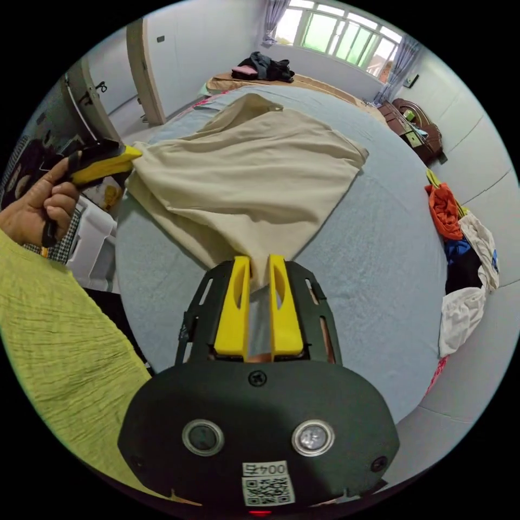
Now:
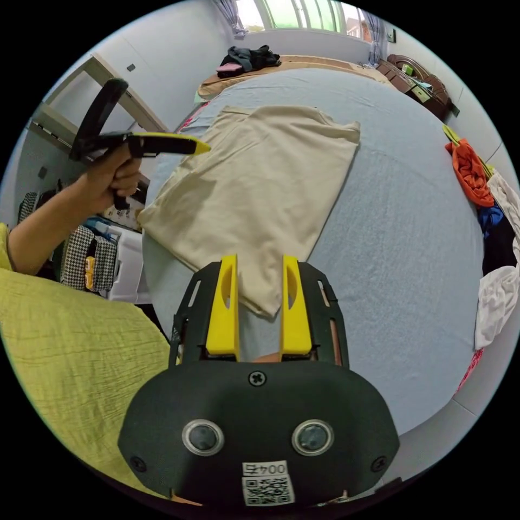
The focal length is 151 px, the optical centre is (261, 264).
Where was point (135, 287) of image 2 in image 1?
[89, 270]
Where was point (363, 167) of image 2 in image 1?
[359, 187]
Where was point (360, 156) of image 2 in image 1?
[358, 178]
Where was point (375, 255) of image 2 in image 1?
[365, 260]
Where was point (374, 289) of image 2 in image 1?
[364, 290]
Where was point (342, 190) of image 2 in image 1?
[342, 201]
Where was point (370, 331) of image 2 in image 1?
[360, 328]
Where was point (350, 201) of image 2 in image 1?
[348, 211]
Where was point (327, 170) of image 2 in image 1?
[333, 181]
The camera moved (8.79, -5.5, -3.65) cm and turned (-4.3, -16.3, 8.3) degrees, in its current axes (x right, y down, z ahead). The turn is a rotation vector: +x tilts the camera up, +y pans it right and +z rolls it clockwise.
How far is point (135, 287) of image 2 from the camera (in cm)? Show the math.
Match in image 1: (89, 270)
Lens distortion: too large to triangulate
Depth ≈ 132.7 cm
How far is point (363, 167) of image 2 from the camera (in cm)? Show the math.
Match in image 1: (359, 187)
Lens distortion: too large to triangulate
Depth ≈ 30.2 cm
